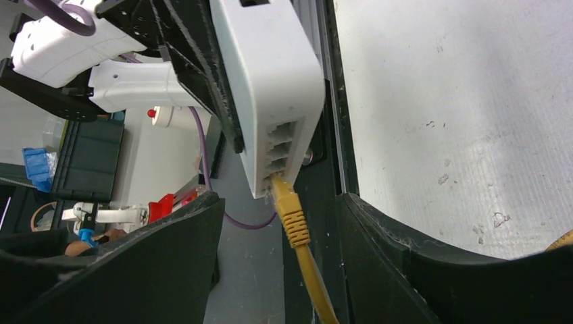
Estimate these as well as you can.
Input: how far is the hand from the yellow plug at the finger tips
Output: Distance is 0.019 m.
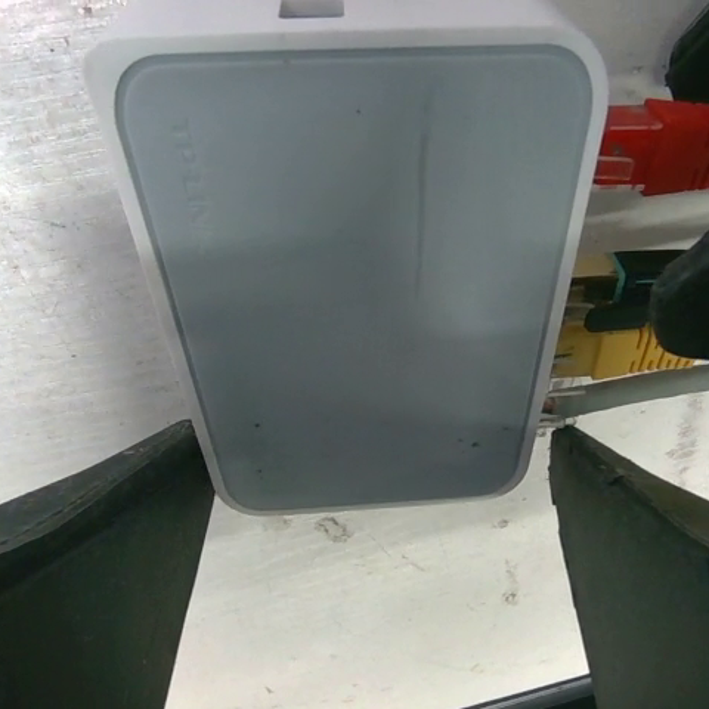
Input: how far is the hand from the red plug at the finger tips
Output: Distance is 0.086 m.
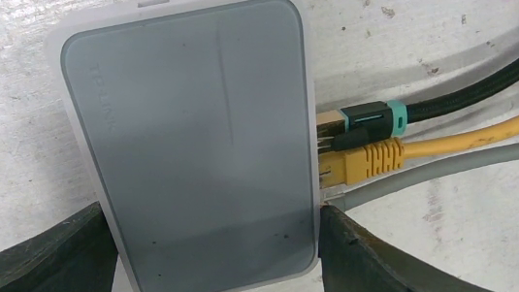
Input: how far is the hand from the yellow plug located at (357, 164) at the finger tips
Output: Distance is 0.052 m.
